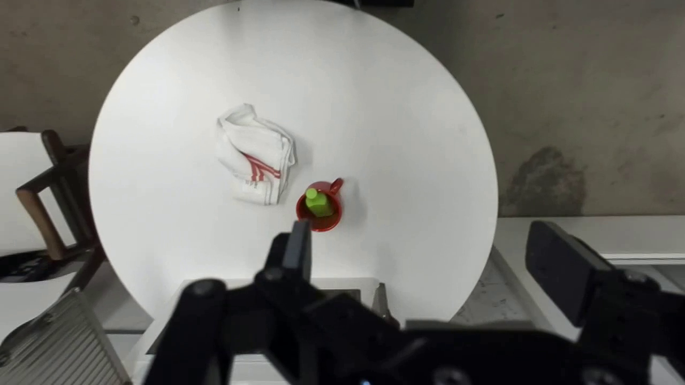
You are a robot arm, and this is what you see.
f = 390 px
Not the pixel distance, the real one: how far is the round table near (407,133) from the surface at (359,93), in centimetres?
9.0 centimetres
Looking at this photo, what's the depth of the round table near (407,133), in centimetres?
57.4 centimetres
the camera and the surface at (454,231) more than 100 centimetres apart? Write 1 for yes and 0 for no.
0
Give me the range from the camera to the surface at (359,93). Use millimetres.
557 millimetres
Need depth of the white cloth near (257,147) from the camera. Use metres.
0.558 metres
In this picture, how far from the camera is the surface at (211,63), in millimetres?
550 millimetres
